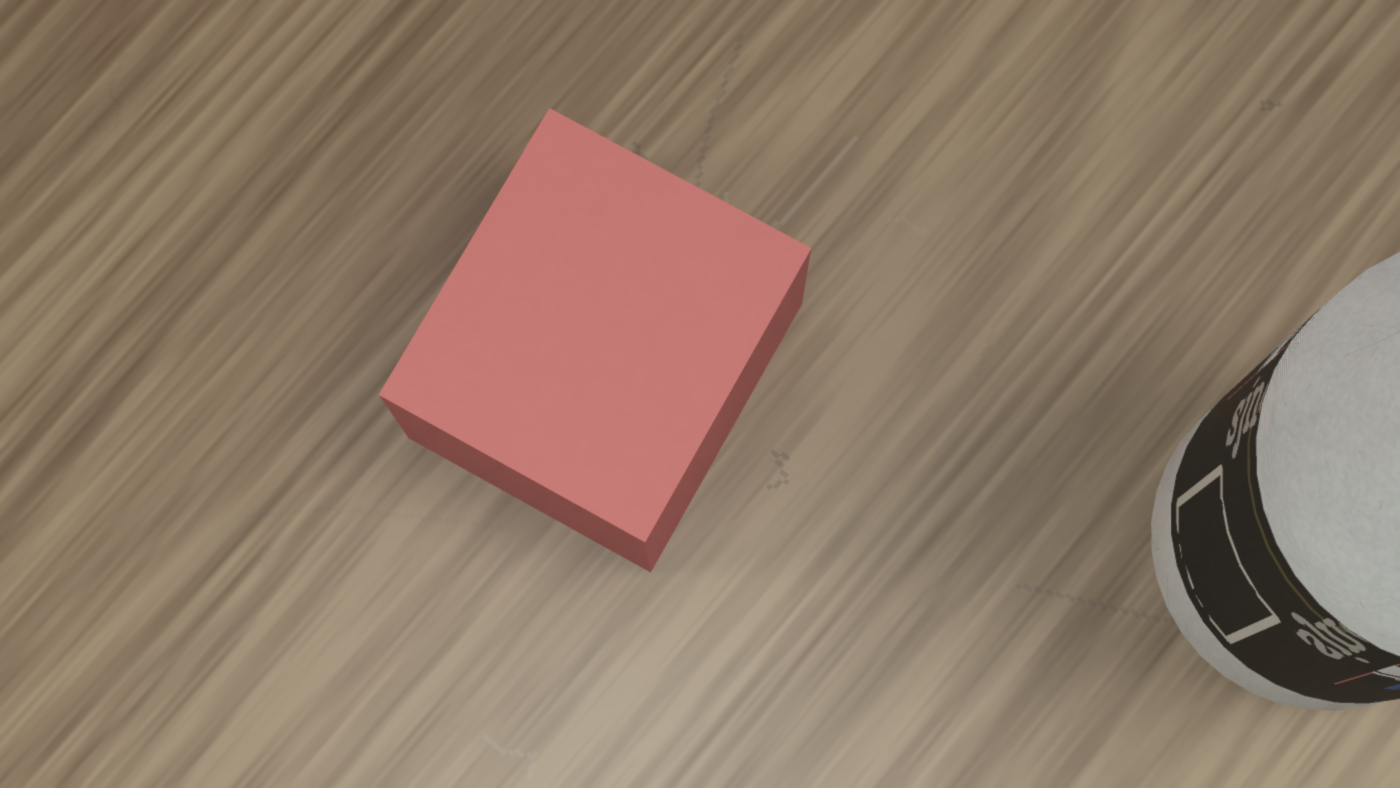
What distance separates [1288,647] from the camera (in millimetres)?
290

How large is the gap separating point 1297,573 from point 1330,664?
0.025 m

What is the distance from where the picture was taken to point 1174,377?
337 millimetres

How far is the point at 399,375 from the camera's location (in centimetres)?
30.6

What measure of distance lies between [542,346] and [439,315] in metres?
0.014

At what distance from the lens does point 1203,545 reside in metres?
0.299

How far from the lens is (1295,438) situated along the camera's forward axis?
10.07 inches

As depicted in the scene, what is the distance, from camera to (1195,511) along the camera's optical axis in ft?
0.991

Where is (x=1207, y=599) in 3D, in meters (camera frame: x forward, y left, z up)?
(0.307, -0.066, -0.027)

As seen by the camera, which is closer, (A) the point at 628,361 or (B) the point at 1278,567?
(B) the point at 1278,567

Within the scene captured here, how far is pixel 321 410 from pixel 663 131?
0.211 ft

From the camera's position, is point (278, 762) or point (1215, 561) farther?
point (278, 762)

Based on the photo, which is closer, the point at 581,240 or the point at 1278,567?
the point at 1278,567

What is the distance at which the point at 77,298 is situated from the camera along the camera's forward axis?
340 millimetres

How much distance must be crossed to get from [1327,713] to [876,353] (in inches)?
3.18

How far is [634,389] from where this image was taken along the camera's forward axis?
305mm

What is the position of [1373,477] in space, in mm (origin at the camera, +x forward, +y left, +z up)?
(245, -70, -9)
